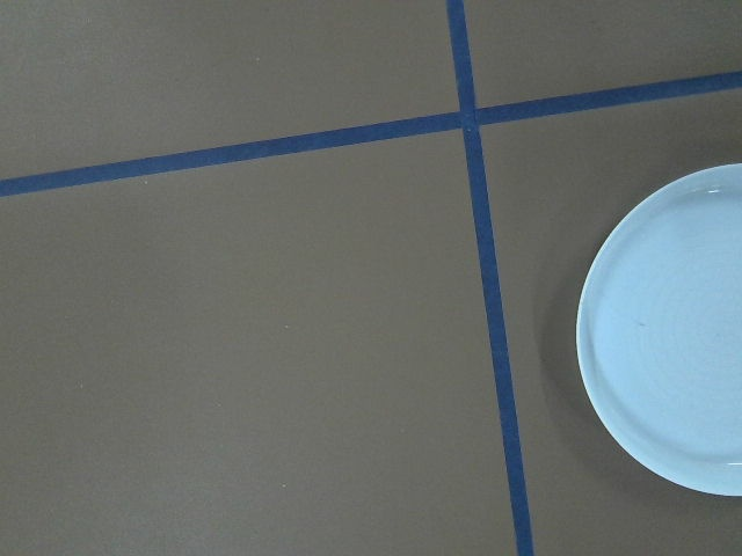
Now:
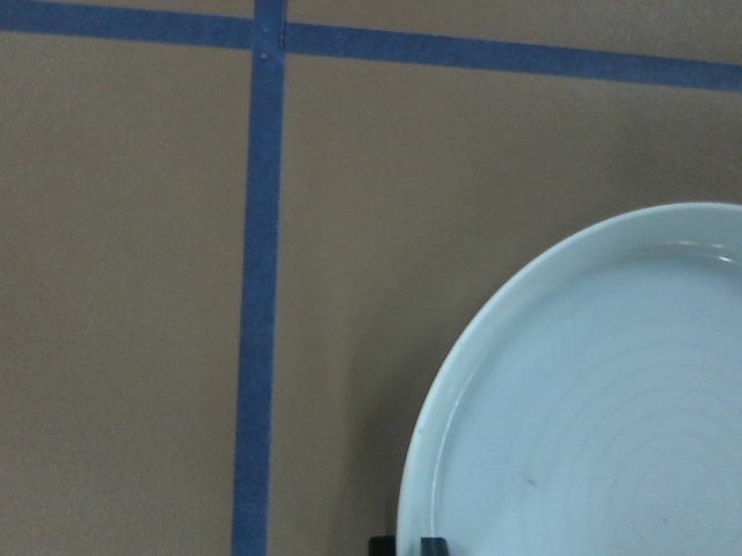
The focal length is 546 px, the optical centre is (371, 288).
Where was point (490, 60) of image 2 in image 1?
[595, 103]
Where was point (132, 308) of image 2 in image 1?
[426, 273]
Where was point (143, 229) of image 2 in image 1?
[424, 233]
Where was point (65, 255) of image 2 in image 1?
[390, 252]
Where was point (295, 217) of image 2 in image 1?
[498, 213]
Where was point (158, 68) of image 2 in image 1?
[416, 149]
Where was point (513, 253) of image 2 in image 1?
[621, 211]
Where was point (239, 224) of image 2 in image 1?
[470, 222]
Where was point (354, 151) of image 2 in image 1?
[524, 172]
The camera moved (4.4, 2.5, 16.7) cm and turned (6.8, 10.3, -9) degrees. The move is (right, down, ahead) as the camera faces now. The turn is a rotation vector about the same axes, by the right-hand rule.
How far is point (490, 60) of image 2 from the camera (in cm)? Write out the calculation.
In image 1: (595, 103)
Lens distortion: small
Corrected for the turn = (595, 103) rotated by (-6.8, -10.3, 9) degrees = (502, 207)
Shift in y = 207 - 60 = 147 px
Pixels from centre = 207 - 288 = -81 px
Depth = (focal length * move down - pixels from centre * move ahead) / shift = (546 * 2.5 - (-81) * 16.7) / 147 = (1365 - (-1352.7)) / 147 = 2717.7 / 147 = 18.5 cm
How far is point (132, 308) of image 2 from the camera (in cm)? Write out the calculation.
In image 1: (426, 273)
Lens distortion: small
Corrected for the turn = (426, 273) rotated by (-6.8, -10.3, 9) degrees = (324, 339)
Shift in x = 324 - 132 = 192 px
Pixels from centre = 324 - 371 = -47 px
Depth = (focal length * move right - pixels from centre * move ahead) / shift = (546 * 4.4 - (-47) * 16.7) / 192 = (2402.4 - (-784.9)) / 192 = 3187.3 / 192 = 16.6 cm
